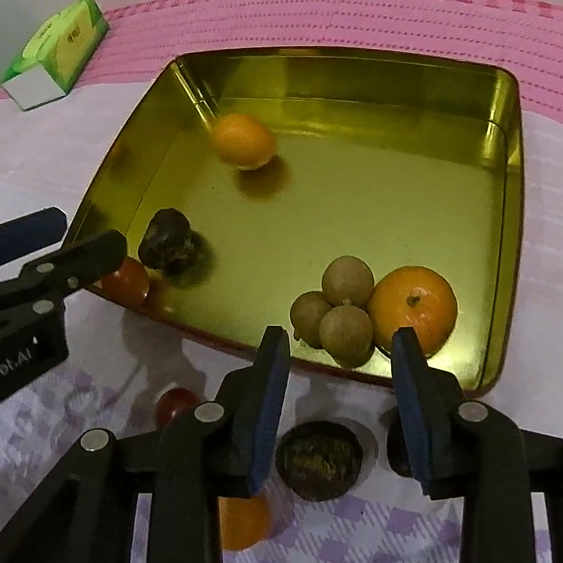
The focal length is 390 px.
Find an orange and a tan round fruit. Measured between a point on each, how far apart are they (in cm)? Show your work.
Orange: at (409, 296), depth ≈ 16.2 cm
Tan round fruit: at (346, 282), depth ≈ 16.5 cm
Difference across the image ≈ 2.7 cm
Depth difference = 16.5 - 16.2 = 0.3 cm
Straight-line distance = √(difference across the image² + depth difference²) = √(2.7² + 0.3²) = 2.7 cm
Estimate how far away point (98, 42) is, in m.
0.39
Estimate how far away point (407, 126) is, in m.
0.24
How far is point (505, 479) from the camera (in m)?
0.06
